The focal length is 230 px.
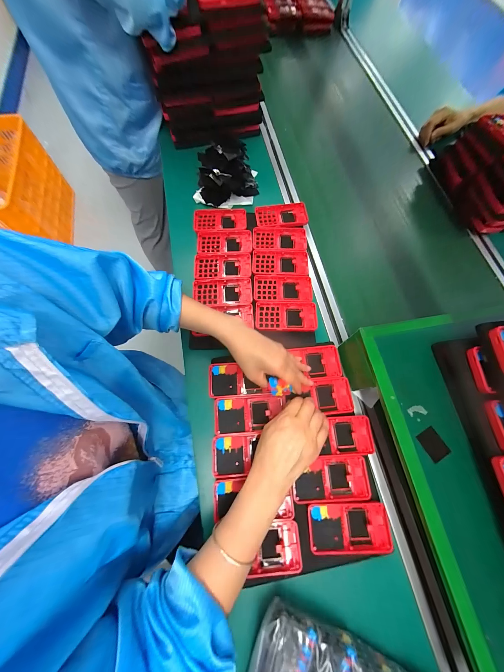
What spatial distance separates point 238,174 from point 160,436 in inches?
22.88

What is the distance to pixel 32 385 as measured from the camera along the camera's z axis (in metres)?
0.19

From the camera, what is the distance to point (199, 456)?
44.9 cm

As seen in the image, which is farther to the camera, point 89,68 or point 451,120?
point 451,120

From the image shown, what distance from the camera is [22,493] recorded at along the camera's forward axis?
18.7 centimetres

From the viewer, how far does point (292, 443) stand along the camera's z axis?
1.027ft

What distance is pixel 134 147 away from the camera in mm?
692

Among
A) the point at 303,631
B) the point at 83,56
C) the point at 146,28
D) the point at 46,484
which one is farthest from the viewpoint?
the point at 83,56

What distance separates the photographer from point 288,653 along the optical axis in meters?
0.28

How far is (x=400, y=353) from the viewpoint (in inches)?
14.40

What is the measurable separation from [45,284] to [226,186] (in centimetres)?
45.6

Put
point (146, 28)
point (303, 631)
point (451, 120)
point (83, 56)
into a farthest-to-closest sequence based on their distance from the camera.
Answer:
point (451, 120) > point (83, 56) > point (146, 28) > point (303, 631)

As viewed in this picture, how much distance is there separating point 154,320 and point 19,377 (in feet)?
0.72

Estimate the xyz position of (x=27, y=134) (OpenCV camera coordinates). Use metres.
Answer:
(-1.275, -1.147, 1.282)

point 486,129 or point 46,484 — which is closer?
point 46,484

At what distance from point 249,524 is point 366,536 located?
0.21m

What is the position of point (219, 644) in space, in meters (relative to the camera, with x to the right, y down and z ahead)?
(-0.035, 0.332, 0.243)

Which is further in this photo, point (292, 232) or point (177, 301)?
point (292, 232)

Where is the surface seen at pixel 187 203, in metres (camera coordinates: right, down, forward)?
(-0.247, -0.508, 0.863)

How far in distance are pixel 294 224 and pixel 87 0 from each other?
573mm

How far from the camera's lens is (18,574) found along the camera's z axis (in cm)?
16.7

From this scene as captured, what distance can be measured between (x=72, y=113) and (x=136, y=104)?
174 millimetres

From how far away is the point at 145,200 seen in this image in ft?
2.92
